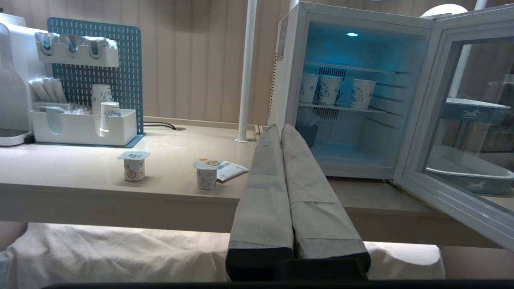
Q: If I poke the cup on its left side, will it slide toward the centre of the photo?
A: No
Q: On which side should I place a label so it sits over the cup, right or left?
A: Right
